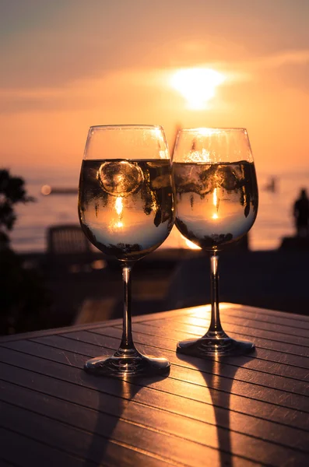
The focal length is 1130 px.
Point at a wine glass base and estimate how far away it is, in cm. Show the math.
Position in the image: (127, 365)
Endpoints: (84, 366), (170, 364)
Apparent size = √((170 - 84)² + (366 - 364)²) = 86 px
True size ≈ 7.0 cm
Distance = focal length · true size / apparent size = 1130 · 7.0 / 86 = 92.0 cm
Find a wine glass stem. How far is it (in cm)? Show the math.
Position in the image: (127, 310)
Endpoints: (125, 263), (127, 349)
Apparent size = √((127 - 125)² + (349 - 263)²) = 86 px
True size ≈ 7.3 cm
Distance = focal length · true size / apparent size = 1130 · 7.3 / 86 = 95.9 cm
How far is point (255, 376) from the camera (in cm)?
90.3
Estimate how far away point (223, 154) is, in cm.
99.3
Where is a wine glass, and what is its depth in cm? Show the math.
Position in the image: (125, 219)
Endpoints: (125, 125), (128, 375)
Apparent size = √((128 - 125)² + (375 - 125)²) = 250 px
True size ≈ 20.5 cm
Distance = focal length · true size / apparent size = 1130 · 20.5 / 250 = 92.7 cm
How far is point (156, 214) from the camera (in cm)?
92.0
